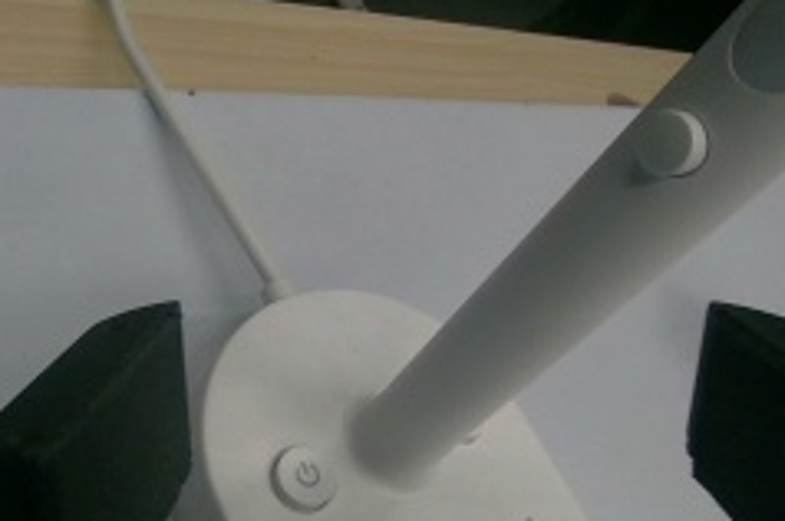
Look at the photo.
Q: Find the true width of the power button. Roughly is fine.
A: 14 millimeters
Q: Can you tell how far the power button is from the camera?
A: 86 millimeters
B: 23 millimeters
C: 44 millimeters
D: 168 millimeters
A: D
